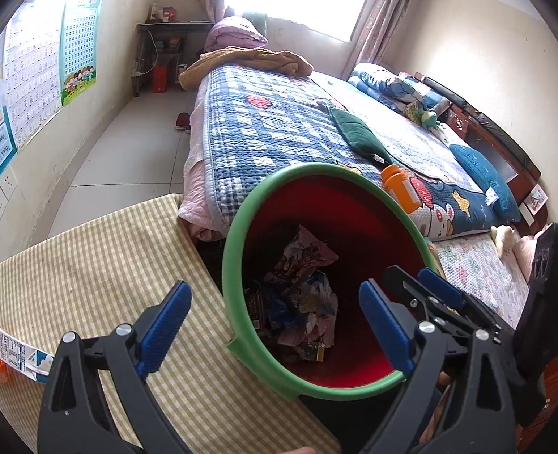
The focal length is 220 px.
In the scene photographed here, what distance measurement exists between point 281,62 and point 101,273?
4.245ft

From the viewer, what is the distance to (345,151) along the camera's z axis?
54.3cm

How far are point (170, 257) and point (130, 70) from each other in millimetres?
2044

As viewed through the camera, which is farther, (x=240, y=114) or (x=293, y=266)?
(x=240, y=114)

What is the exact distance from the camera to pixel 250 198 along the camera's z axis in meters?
0.191

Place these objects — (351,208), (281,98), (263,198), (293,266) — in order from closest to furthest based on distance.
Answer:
(263,198), (351,208), (293,266), (281,98)

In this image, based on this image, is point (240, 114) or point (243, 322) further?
point (240, 114)

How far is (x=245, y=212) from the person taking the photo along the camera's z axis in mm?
184

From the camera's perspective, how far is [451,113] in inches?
56.96

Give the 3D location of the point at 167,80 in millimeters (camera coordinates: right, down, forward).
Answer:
(-1094, -1430, 1633)

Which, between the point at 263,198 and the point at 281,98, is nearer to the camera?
the point at 263,198

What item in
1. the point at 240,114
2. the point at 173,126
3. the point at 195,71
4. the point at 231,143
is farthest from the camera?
the point at 173,126

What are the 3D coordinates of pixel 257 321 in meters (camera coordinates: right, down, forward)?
(-0.028, 0.125, 0.274)

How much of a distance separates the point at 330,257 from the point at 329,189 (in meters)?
0.114

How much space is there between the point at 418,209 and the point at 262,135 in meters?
0.440

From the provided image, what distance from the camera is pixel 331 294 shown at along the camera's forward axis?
34.1 centimetres

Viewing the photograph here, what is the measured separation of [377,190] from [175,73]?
2302mm

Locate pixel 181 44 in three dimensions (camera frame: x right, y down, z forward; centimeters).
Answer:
(-96.2, -179.2, 147.6)

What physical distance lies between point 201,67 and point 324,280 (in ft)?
3.966

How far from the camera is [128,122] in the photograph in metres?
1.200

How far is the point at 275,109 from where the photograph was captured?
580mm

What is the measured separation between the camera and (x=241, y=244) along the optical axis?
173 mm

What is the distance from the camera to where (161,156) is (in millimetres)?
1060
